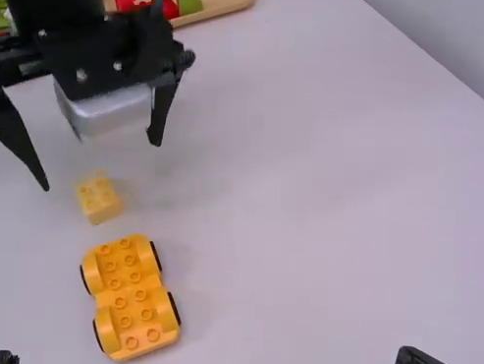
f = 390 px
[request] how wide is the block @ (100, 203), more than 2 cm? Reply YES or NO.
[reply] YES
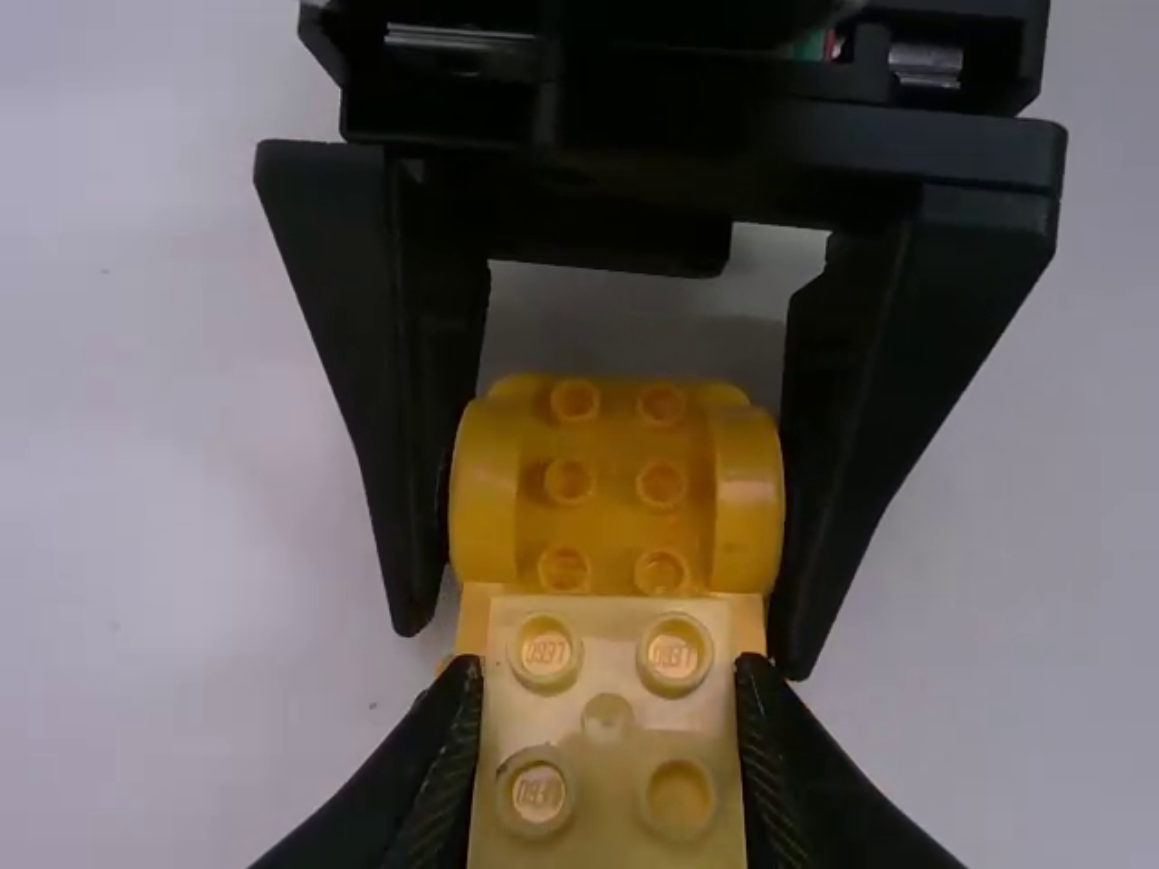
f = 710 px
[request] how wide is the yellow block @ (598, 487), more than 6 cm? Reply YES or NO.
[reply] NO
